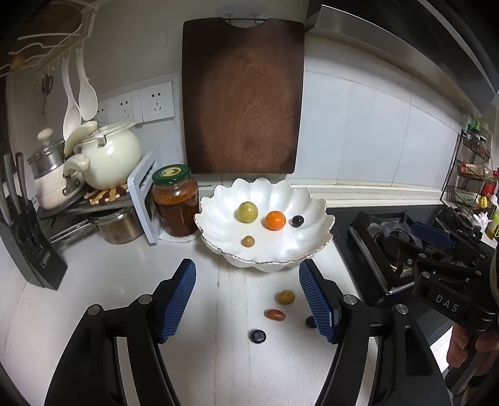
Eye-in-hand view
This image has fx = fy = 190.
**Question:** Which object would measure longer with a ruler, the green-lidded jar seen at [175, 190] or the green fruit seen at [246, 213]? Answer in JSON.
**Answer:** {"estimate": "green-lidded jar"}

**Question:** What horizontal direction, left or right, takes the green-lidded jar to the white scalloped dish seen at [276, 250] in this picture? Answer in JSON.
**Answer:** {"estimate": "right"}

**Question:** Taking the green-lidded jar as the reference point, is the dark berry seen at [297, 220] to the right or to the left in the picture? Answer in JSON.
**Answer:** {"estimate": "right"}

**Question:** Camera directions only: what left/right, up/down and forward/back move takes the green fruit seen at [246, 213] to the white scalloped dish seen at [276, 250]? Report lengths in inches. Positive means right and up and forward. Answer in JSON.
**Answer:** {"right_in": 2.4, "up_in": -2.9, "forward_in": -1.9}

